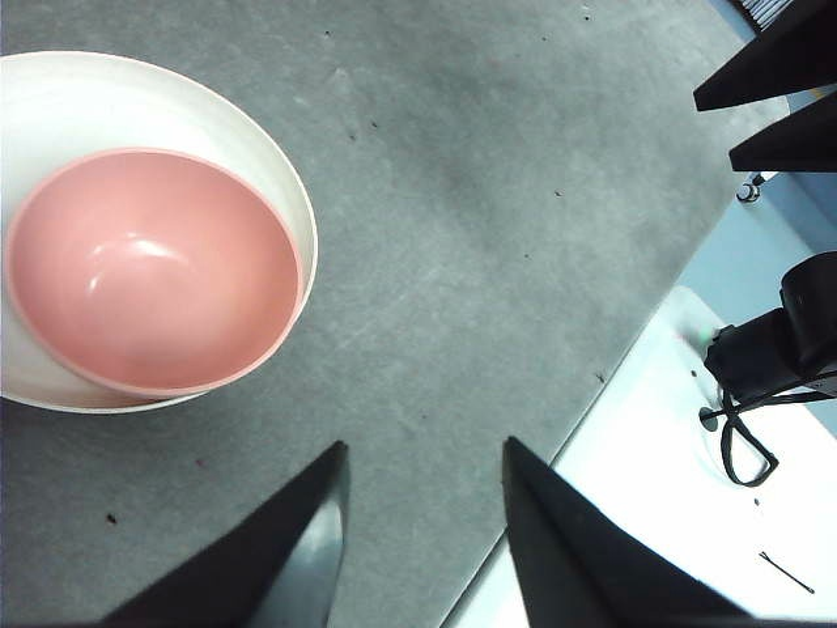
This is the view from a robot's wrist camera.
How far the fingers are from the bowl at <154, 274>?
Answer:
Approximately 21.4 cm
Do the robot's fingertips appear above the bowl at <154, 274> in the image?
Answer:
No
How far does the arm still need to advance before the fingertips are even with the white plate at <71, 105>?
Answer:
Approximately 19.7 cm
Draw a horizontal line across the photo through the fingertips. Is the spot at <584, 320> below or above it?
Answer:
Above
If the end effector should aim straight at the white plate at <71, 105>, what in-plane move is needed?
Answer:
17.2 cm left, 6.5 cm up
